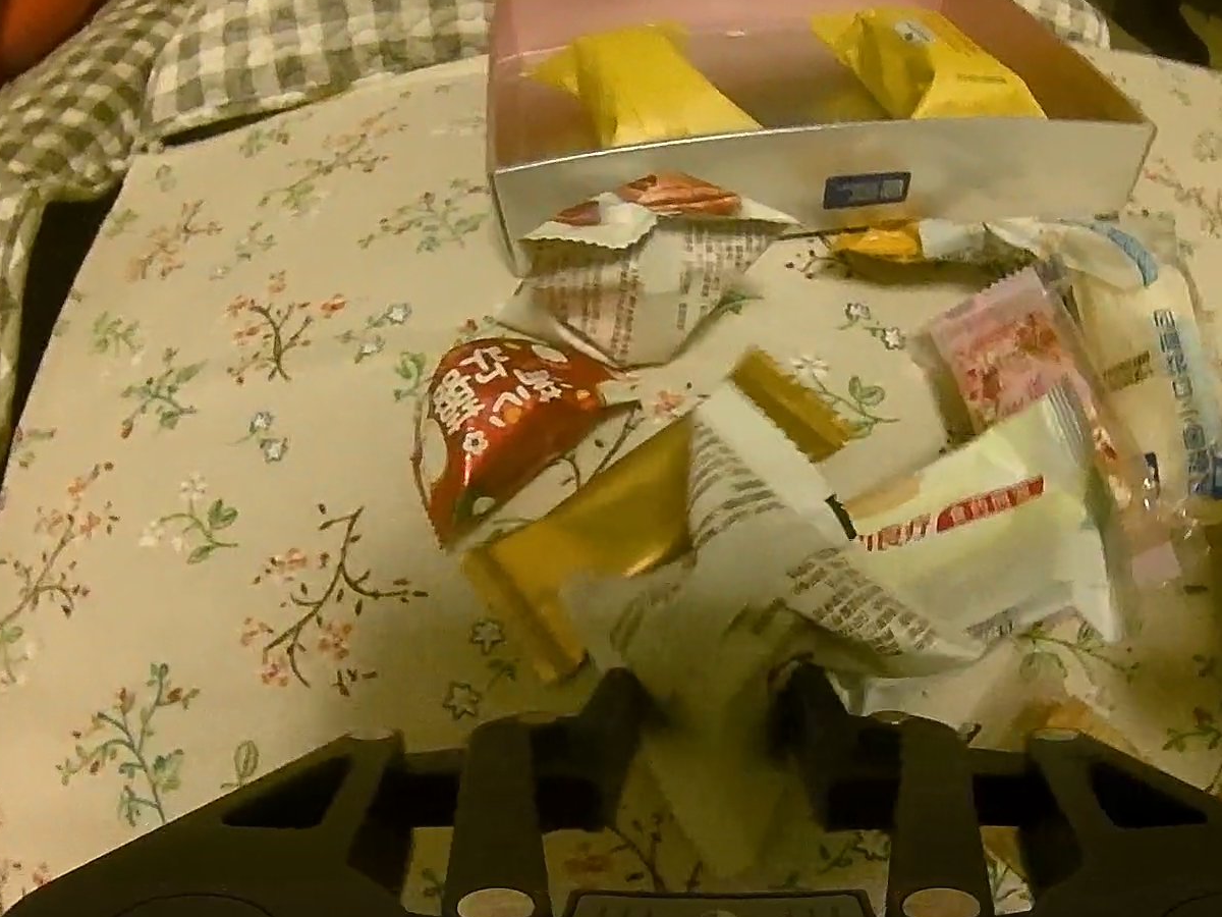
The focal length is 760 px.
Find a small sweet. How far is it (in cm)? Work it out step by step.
Pixel: (506, 402)
Edge pixels: (444, 357), (539, 472)
Size in pixels = sqrt((539 - 444)**2 + (472 - 357)**2) = 149 px
Real size ~ 3.9 cm
Depth = focal length * real size / size in pixels = 760 * 3.9 / 149 = 19.9 cm
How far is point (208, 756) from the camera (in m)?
0.158
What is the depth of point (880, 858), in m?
0.155
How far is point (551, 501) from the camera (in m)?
0.204
